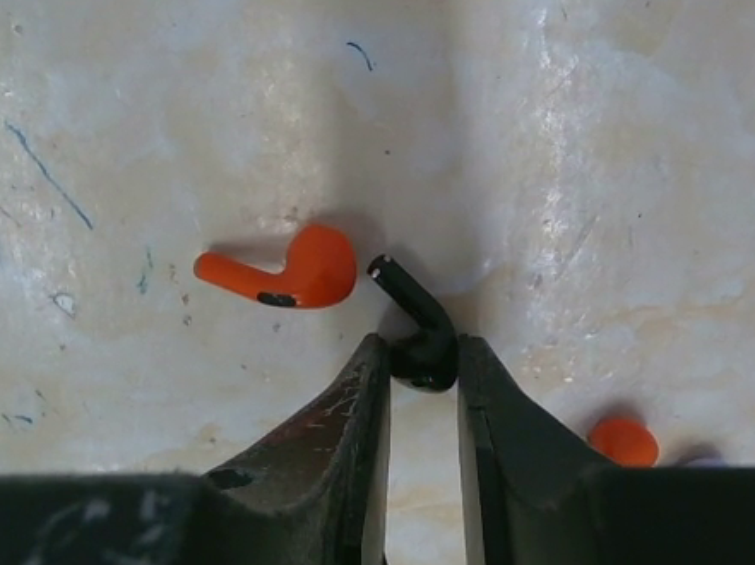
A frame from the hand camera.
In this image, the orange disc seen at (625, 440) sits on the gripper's right.
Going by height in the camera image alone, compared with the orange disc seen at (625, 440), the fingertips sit higher.
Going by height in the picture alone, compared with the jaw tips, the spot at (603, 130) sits higher.
